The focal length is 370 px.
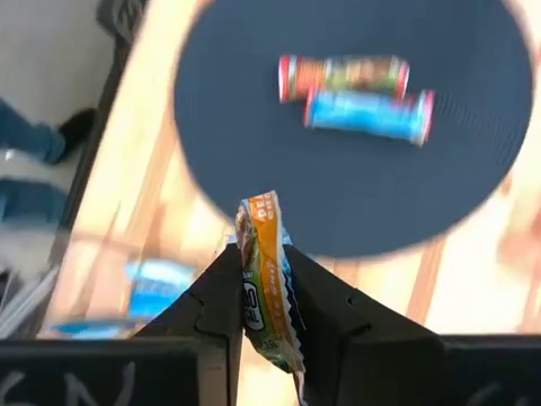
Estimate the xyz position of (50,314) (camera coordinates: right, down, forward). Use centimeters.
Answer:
(-26.1, 13.2, 41.0)

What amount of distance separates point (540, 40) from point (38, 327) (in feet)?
2.075

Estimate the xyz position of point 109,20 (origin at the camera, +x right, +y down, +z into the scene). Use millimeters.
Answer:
(-184, -209, 400)

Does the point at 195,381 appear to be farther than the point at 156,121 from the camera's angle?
No

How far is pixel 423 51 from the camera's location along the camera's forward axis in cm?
41.0

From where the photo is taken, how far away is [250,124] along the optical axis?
0.419 meters

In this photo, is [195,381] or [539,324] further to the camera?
[539,324]

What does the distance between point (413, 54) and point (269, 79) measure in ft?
0.511

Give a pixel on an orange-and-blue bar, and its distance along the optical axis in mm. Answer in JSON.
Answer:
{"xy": [268, 283], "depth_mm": 89}

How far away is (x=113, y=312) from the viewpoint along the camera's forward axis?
0.402 metres

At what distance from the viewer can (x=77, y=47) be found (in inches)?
54.19

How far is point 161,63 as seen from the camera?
441 mm

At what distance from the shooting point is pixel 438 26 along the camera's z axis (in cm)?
41.2

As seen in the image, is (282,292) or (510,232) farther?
(510,232)

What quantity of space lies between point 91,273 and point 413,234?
358 mm

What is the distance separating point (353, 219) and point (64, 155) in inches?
48.23

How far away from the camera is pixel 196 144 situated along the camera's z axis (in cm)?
42.1

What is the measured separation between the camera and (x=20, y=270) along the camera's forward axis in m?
0.364
